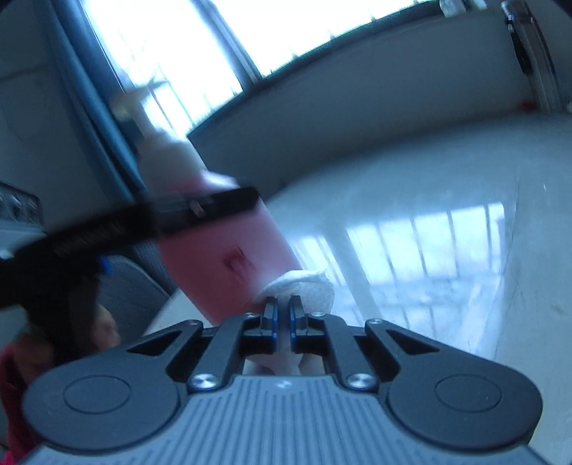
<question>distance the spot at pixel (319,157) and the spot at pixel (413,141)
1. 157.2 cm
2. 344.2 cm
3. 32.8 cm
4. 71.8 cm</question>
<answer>3</answer>
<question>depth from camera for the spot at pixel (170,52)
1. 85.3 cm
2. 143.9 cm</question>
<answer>1</answer>
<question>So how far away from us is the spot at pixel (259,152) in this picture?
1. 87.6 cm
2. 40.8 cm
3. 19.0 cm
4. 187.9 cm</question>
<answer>1</answer>
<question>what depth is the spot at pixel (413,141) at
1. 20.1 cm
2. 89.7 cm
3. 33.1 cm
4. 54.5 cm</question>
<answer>4</answer>
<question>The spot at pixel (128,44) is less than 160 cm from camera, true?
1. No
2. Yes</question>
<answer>2</answer>
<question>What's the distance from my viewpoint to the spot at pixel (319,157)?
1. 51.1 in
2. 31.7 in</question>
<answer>2</answer>
